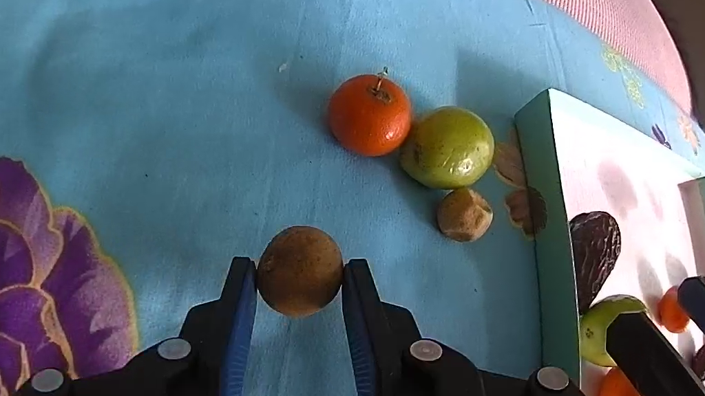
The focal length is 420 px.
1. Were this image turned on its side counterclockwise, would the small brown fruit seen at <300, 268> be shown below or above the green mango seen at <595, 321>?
Below
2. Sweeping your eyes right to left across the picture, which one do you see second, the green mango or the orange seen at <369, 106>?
The orange
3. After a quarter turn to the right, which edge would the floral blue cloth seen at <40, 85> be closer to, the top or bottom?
Top
